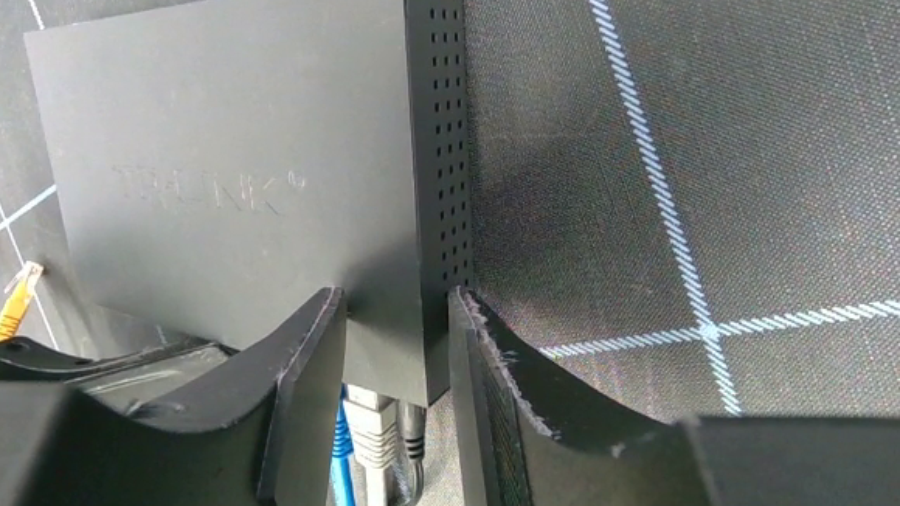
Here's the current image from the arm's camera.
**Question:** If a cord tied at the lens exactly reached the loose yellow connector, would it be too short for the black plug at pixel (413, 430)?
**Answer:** No

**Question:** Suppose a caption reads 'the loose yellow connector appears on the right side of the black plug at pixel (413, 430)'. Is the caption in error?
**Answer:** Yes

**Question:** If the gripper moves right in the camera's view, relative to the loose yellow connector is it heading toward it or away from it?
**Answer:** Away from it

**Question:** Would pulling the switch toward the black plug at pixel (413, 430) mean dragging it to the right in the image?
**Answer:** Yes

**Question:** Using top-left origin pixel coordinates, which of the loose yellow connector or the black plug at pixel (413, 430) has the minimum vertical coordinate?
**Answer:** The loose yellow connector

